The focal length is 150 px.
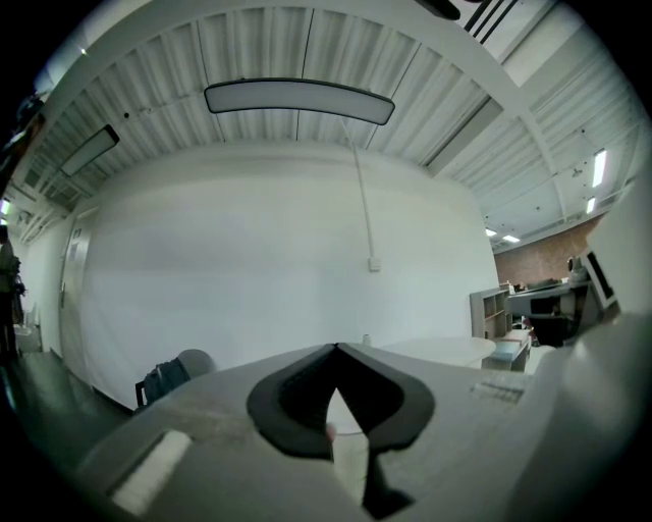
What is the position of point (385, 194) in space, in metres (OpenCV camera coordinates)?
(0.325, -0.398, 0.809)

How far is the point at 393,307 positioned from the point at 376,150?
977mm

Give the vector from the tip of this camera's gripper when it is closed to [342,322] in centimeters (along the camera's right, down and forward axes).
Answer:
(5.2, 20.0, 52.2)

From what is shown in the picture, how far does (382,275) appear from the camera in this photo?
72.3 centimetres

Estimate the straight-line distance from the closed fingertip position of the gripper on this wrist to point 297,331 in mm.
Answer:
527

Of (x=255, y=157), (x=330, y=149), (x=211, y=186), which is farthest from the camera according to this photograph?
(x=330, y=149)

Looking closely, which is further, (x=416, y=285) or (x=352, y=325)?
(x=416, y=285)

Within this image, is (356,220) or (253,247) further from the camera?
(356,220)

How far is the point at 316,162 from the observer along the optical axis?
27.60 inches

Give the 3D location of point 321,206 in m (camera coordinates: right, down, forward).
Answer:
(-0.034, -0.260, 0.674)

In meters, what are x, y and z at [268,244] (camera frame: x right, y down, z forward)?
(-0.239, -0.076, 0.582)

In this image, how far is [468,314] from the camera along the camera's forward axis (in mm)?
938

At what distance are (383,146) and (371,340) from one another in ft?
3.941

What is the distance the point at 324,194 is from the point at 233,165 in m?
0.450

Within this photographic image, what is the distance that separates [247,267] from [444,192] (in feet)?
4.945

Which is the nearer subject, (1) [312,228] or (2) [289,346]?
(2) [289,346]

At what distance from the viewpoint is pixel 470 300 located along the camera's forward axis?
38.15 inches

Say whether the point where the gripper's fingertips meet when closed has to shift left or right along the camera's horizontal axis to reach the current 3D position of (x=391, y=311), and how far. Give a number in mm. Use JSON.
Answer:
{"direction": "right", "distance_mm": 304}

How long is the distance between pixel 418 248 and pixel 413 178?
52.0cm

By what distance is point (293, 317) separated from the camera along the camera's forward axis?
576 millimetres

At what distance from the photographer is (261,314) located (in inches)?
21.26

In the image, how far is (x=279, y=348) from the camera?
1.767 feet

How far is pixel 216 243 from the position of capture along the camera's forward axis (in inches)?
20.46

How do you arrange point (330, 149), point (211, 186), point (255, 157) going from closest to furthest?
point (211, 186), point (255, 157), point (330, 149)

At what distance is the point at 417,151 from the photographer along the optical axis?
1.003 meters

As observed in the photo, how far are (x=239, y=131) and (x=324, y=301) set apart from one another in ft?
3.411

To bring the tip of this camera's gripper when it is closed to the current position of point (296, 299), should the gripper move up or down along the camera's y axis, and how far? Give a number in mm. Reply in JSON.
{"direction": "down", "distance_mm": 88}
